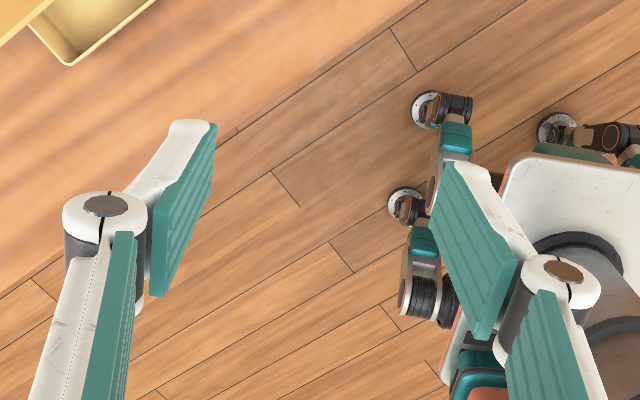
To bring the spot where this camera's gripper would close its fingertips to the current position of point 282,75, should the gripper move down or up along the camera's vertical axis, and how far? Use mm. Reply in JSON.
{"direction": "up", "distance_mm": 140}

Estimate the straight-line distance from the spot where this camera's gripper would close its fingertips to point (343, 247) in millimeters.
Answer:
1462

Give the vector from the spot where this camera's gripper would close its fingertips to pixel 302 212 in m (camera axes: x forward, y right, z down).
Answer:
(1.404, -0.049, 0.033)

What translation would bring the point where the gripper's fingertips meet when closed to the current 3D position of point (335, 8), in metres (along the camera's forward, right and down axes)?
(0.455, 0.014, -0.205)

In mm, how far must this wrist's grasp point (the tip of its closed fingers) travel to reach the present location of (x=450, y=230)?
37

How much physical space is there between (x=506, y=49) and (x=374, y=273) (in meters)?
0.692

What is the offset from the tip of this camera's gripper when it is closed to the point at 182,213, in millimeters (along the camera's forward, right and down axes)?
(-30, -36, 3)

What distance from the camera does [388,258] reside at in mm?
1644

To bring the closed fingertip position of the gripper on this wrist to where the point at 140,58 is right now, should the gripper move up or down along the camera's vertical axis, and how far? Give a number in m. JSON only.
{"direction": "up", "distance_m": 0.157}

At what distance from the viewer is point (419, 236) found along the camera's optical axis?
3.887 feet

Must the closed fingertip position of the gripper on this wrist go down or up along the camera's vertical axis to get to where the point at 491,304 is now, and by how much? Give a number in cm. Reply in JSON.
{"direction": "down", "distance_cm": 2.5}

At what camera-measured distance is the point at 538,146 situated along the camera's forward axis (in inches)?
40.94

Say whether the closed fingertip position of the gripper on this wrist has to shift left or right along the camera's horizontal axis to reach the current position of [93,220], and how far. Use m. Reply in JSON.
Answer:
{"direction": "left", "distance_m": 0.048}

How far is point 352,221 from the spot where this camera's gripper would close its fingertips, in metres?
1.422

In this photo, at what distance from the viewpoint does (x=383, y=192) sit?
1.552 metres

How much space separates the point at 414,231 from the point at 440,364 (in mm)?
264

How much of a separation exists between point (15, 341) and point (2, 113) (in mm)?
1328

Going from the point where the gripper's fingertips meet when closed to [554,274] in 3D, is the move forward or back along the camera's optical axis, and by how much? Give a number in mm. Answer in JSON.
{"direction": "back", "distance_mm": 44}

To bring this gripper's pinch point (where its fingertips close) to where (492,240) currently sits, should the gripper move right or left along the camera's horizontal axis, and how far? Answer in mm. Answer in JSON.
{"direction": "right", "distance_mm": 39}

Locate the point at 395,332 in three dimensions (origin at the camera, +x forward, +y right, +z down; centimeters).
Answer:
(176.3, 22.7, 39.8)
